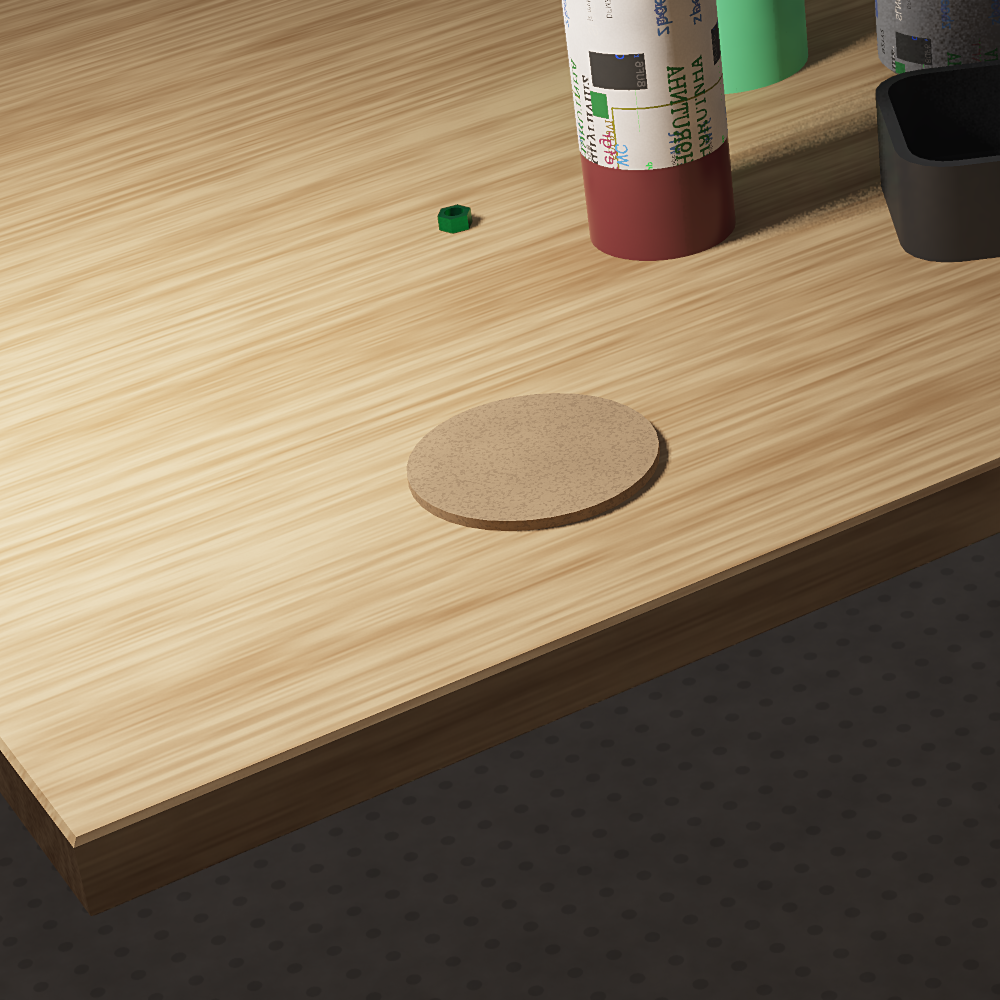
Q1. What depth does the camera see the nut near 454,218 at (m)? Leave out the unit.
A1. 1.199

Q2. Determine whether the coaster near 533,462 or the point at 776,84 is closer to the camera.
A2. coaster near 533,462

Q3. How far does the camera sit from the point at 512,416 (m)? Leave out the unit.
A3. 1.051

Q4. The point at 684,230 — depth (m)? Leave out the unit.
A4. 1.151

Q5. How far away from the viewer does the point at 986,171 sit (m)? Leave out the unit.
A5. 1.104

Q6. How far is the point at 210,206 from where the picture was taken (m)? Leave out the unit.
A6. 1.257

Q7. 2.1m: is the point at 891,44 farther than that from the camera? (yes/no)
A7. No

